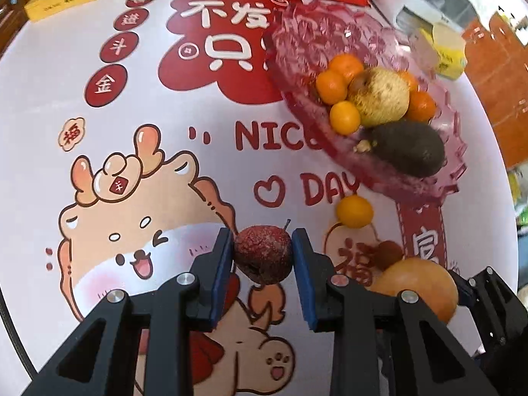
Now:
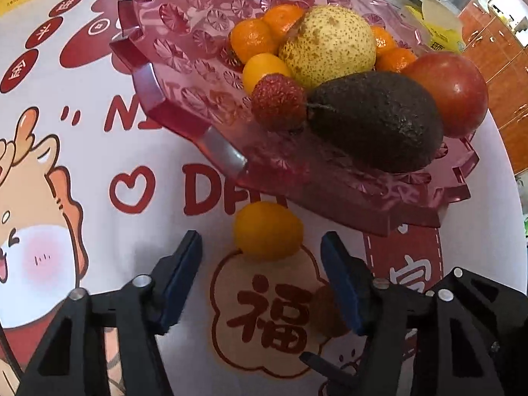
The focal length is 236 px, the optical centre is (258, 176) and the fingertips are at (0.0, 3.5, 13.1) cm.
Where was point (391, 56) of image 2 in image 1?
[415, 96]
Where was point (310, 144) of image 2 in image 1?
[374, 162]
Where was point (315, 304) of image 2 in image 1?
[376, 254]
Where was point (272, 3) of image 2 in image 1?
[333, 47]
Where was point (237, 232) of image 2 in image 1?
[336, 214]
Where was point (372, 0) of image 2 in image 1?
[400, 44]
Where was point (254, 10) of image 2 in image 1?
[320, 52]
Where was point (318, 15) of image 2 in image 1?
[381, 81]
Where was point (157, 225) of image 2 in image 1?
[290, 213]
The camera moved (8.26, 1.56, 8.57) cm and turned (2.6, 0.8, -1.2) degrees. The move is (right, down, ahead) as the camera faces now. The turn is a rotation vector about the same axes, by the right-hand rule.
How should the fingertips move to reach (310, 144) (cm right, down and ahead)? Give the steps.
Match in image 1: (374, 162)
Lens distortion: too large to triangulate
Estimated depth: about 12.6 cm
Right of the camera = (x - centre x) * depth / focal length = (310 - 258) * 12.6 / 236 = 2.8 cm
Down from the camera = (y - centre y) * depth / focal length = (144 - 176) * 12.6 / 236 = -1.7 cm
From the fingertips = (right, down, depth) - fingertips = (2.8, -1.7, 12.6) - (0.0, 3.5, 13.1) = (2.8, -5.2, -0.5) cm
Is that point where the fingertips would close? no
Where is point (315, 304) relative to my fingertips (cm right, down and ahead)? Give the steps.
Match in image 1: (376, 254)
Lens distortion: too large to triangulate
Estimated depth: about 11.7 cm
Right of the camera: about 3.2 cm
Down from the camera: about 7.3 cm
From the fingertips = (right, down, depth) - fingertips = (3.2, 7.3, 11.7) - (0.0, 3.5, 13.1) = (3.2, 3.8, -1.4) cm
Is that point where the fingertips would close? no
